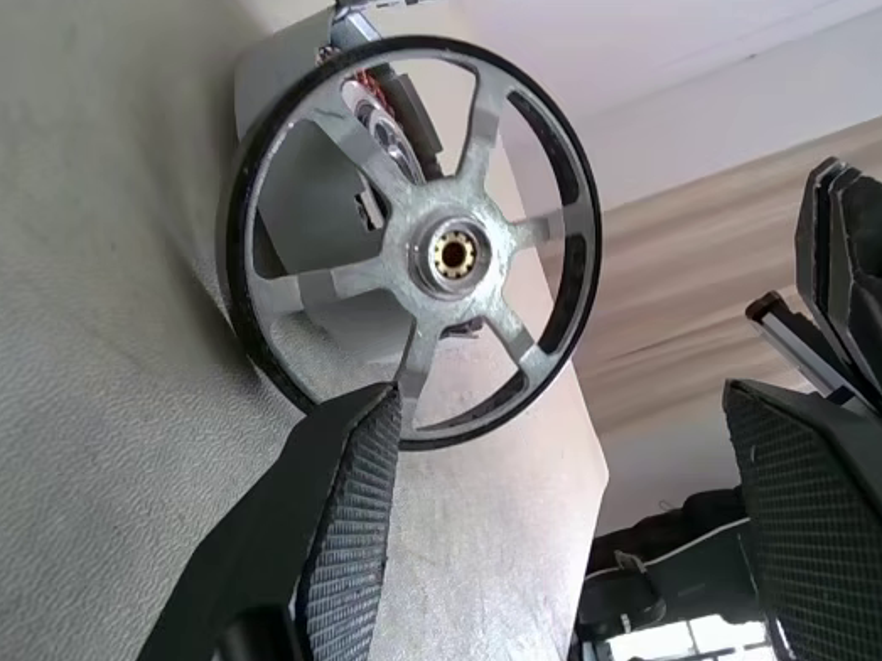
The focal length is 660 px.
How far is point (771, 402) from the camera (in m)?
0.095
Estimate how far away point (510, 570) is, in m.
0.269
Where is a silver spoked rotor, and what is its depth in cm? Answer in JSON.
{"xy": [446, 245], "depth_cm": 13.6}
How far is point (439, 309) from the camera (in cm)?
13.8
